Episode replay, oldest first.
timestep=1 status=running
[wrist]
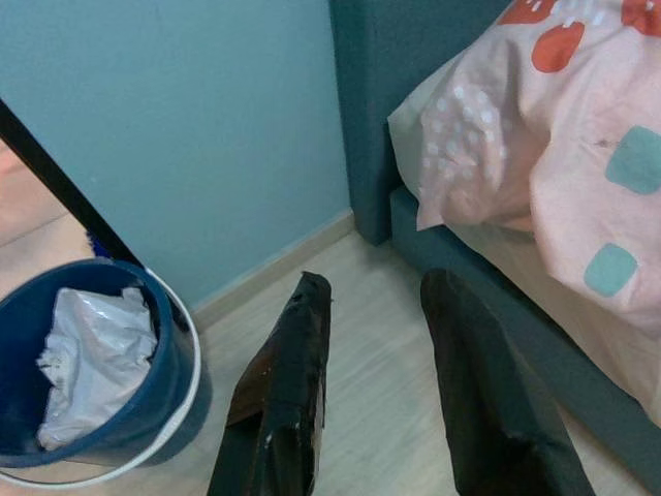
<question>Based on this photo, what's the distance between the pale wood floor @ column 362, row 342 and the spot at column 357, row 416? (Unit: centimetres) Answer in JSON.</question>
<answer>{"estimate_cm": 15.1}</answer>
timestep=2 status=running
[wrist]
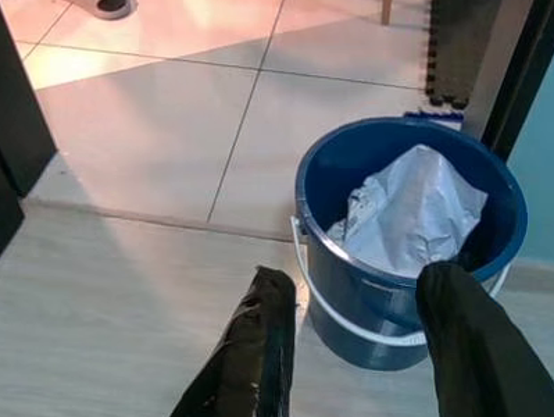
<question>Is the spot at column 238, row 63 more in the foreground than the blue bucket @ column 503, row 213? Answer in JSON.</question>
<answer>{"estimate": false}</answer>
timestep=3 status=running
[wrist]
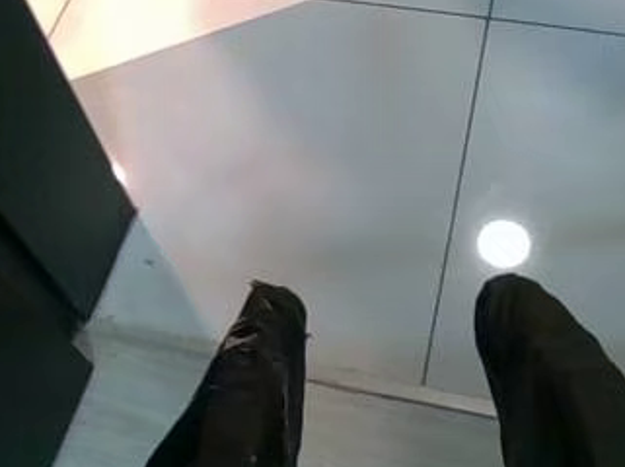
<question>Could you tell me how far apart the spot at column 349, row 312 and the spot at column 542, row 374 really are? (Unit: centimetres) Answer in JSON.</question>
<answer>{"estimate_cm": 72.3}</answer>
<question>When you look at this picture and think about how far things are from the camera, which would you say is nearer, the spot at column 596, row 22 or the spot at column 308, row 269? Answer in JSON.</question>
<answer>{"estimate": "spot at column 308, row 269"}</answer>
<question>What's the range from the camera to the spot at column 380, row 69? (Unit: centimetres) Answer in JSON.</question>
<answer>{"estimate_cm": 94.9}</answer>
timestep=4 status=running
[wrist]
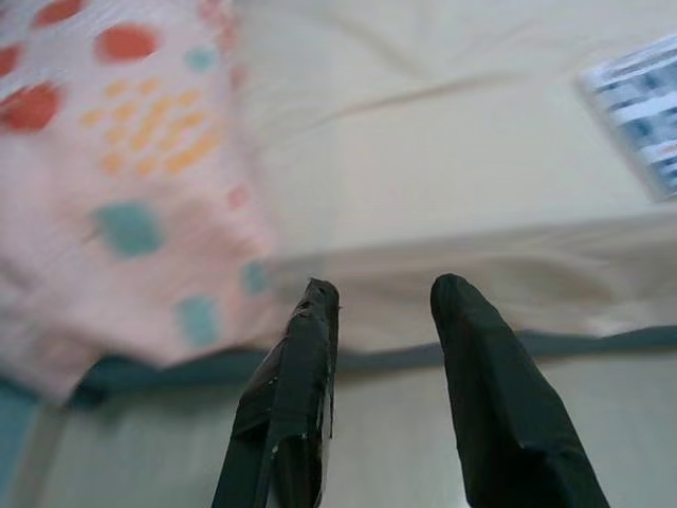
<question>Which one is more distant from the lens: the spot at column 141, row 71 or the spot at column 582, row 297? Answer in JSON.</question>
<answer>{"estimate": "spot at column 582, row 297"}</answer>
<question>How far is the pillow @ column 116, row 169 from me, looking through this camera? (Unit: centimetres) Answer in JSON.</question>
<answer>{"estimate_cm": 38.7}</answer>
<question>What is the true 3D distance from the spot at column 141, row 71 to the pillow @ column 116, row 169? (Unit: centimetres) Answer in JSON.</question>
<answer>{"estimate_cm": 11.6}</answer>
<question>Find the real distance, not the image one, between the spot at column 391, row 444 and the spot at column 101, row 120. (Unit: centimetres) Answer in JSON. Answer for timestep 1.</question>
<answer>{"estimate_cm": 70.8}</answer>
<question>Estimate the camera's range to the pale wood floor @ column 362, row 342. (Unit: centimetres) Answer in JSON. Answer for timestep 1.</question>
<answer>{"estimate_cm": 89.4}</answer>
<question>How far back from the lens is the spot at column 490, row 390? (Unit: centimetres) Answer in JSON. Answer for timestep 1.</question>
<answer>{"estimate_cm": 6.6}</answer>
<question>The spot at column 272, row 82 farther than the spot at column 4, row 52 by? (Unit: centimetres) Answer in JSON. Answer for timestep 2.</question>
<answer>{"estimate_cm": 36.9}</answer>
